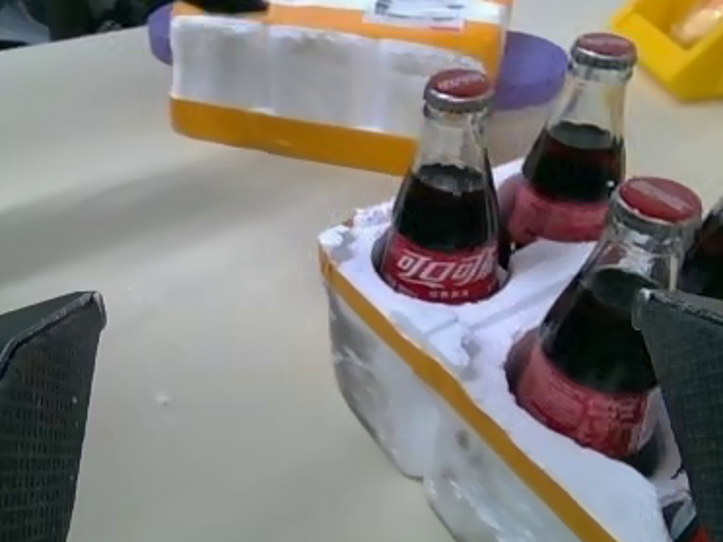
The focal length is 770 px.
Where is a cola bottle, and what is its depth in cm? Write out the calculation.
Position in the image: (574, 164)
Edge pixels: (545, 238), (626, 40)
Size in the image = √((626 - 545)² + (238 - 40)²) = 214 px
Physical size ≈ 9.5 cm
Distance from the camera = focal length × physical size / size in the image = 770 × 9.5 / 214 = 34.2 cm
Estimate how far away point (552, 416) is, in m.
0.29
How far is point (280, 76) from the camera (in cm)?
57.2
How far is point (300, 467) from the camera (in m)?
0.39
